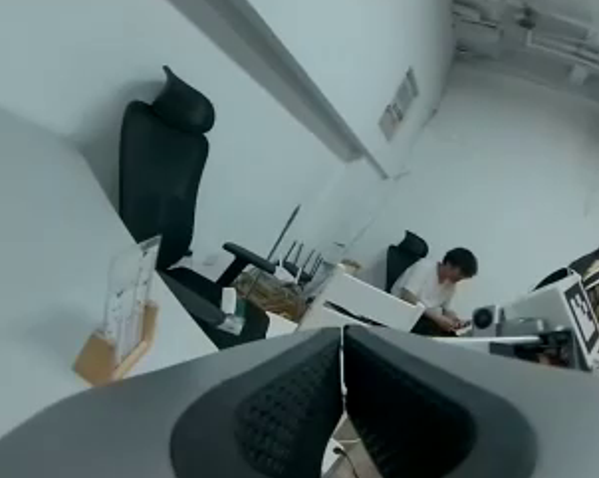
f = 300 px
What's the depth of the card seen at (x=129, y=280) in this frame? 29 cm
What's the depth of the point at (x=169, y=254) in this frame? 113 cm
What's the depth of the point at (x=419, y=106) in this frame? 230 cm
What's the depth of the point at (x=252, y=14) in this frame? 93 cm
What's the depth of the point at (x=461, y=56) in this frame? 233 cm
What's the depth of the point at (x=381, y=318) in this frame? 94 cm
